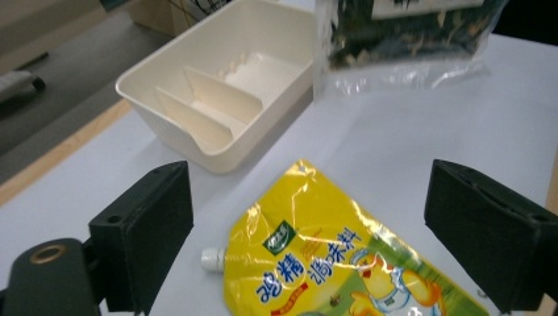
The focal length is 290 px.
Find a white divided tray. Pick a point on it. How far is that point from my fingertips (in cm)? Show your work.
Where the fingertips would meet: pixel (303, 177), depth ≈ 11.4 cm
White divided tray: pixel (216, 87), depth ≈ 35.1 cm
Forward = object depth - fingertip depth = 35.1 - 11.4 = 23.7 cm
Right of the fingertips ≈ -8.7 cm
Down from the fingertips ≈ -9.4 cm
Total distance = √(forward² + right² + down²) = √(23.7² + (-8.7)² + (-9.4)²) = 26.9 cm
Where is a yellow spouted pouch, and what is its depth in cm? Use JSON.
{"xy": [319, 261], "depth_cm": 25.2}
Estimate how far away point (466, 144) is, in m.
0.328
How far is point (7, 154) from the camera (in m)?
1.249
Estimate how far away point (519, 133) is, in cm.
32.9
